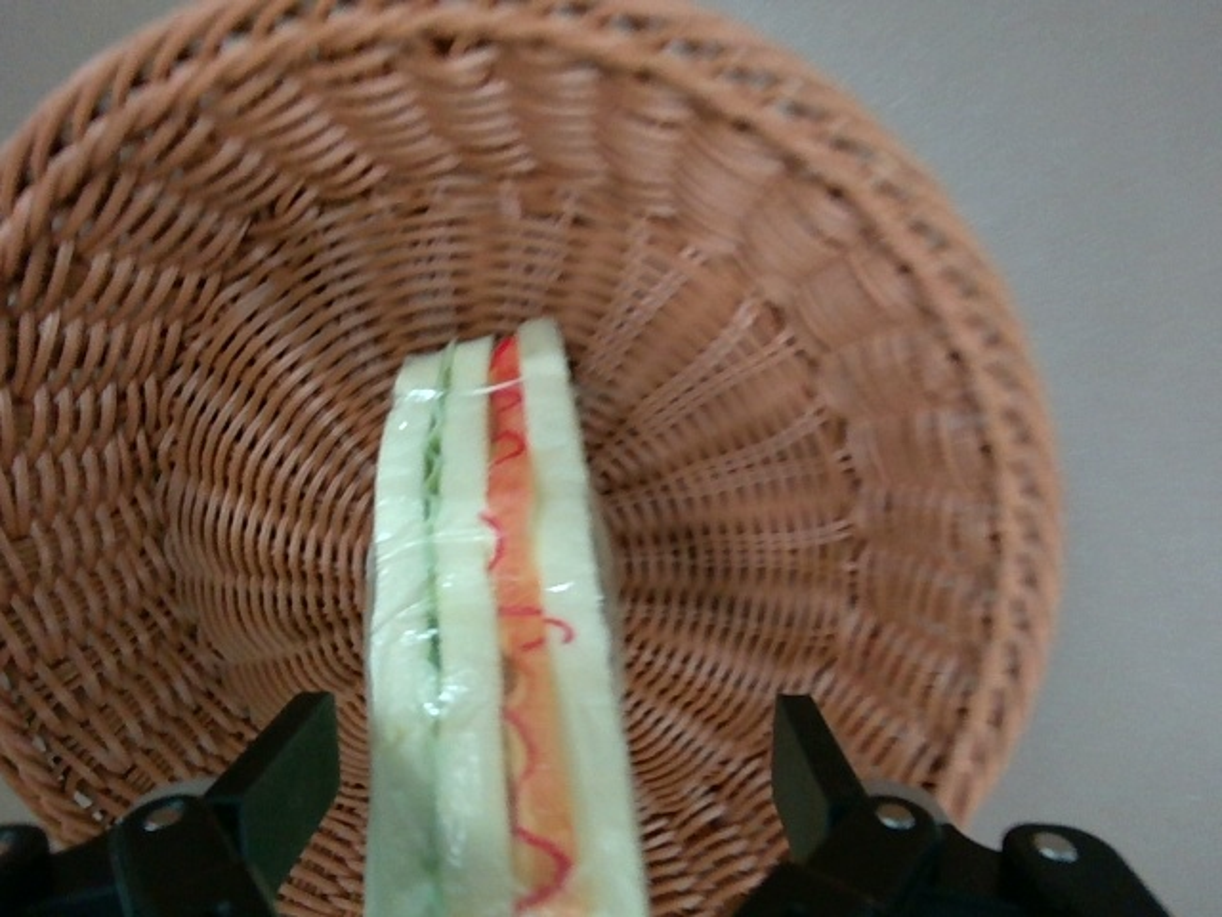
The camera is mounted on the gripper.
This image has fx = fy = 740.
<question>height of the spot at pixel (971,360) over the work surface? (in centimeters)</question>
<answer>about 4.7 centimetres</answer>
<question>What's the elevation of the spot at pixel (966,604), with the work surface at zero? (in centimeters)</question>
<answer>about 4.0 centimetres</answer>
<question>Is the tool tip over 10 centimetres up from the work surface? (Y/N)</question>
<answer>N</answer>
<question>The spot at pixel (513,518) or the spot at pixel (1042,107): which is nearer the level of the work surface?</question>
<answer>the spot at pixel (1042,107)</answer>
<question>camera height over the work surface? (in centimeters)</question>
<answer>about 22.0 centimetres</answer>
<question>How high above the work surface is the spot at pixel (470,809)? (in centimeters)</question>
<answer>about 11.1 centimetres</answer>
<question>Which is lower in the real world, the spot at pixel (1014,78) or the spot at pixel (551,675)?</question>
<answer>the spot at pixel (1014,78)</answer>
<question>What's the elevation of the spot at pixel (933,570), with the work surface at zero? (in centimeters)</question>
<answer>about 3.1 centimetres</answer>
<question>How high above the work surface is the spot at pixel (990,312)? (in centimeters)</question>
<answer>about 4.9 centimetres</answer>
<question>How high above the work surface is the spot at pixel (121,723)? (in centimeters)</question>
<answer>about 3.4 centimetres</answer>
